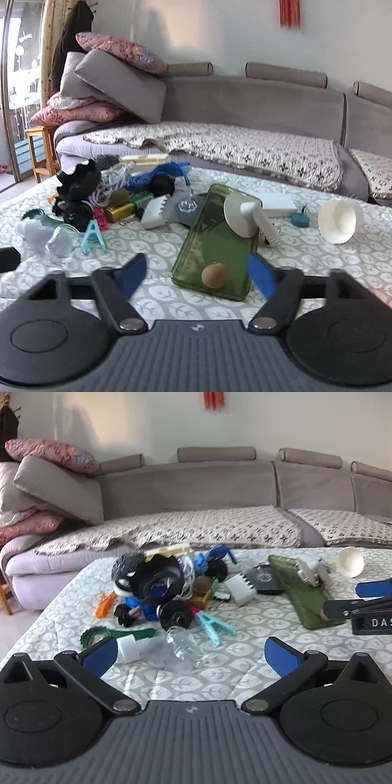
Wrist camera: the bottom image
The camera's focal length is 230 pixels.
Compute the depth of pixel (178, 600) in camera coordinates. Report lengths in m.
0.247 m
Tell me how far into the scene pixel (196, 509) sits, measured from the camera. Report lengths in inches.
53.8 in
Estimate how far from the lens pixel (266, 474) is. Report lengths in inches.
50.7 in
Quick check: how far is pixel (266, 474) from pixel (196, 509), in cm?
52.7 cm
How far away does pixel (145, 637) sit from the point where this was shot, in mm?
239 mm
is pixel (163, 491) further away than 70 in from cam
nope
